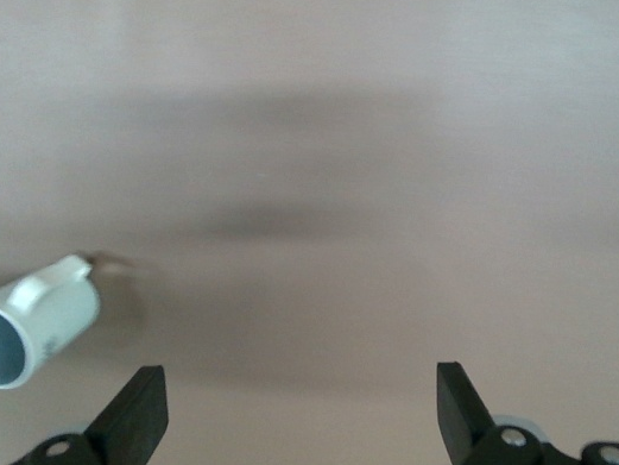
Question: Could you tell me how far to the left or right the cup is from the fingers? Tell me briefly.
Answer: I'd say 25.2 centimeters left.

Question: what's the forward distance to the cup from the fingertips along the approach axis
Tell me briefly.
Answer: It's 21.3 centimeters.

